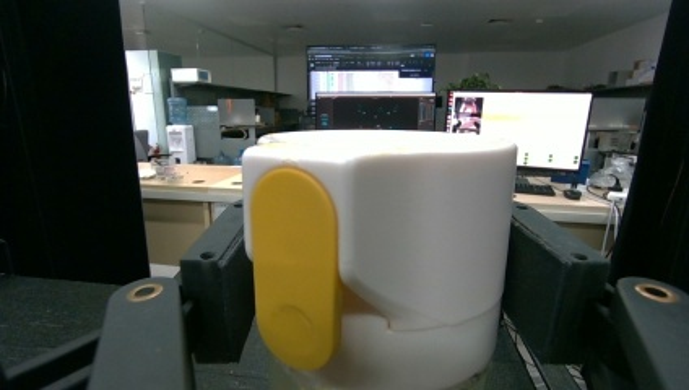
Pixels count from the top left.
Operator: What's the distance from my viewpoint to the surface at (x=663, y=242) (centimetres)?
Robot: ~104.4 cm
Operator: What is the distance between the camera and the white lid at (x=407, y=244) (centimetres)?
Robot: ~6.3 cm
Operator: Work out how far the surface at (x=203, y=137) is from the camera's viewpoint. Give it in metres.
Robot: ~4.540 m
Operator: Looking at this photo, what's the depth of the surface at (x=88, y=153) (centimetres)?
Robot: ~117.4 cm
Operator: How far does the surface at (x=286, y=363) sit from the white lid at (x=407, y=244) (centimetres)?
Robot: ~3.3 cm
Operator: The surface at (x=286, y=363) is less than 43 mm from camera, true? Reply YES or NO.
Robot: NO
